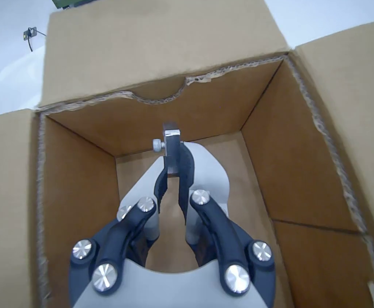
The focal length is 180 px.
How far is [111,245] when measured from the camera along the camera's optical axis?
0.209 ft

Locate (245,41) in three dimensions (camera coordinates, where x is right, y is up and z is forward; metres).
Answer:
(0.051, 0.097, 0.151)

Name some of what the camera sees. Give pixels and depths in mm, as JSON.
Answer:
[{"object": "box", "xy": [155, 35], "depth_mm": 163}, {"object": "bolt", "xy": [157, 145], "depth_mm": 130}]

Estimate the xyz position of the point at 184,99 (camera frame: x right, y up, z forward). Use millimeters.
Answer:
(-4, 57, 183)

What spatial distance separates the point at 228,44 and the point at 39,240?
0.233m

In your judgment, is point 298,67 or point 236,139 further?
point 236,139

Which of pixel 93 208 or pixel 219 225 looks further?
pixel 93 208

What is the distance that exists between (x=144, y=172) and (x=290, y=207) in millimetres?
208

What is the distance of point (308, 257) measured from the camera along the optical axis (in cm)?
17.6

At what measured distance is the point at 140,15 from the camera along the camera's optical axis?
170 millimetres

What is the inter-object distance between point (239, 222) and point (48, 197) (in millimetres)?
236

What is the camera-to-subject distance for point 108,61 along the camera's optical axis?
0.522 feet

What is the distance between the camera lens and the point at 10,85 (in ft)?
1.200

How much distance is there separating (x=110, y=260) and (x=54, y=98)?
16.3 cm

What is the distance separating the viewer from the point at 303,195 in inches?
6.27

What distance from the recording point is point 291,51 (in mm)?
137

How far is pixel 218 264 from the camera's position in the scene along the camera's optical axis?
0.061m
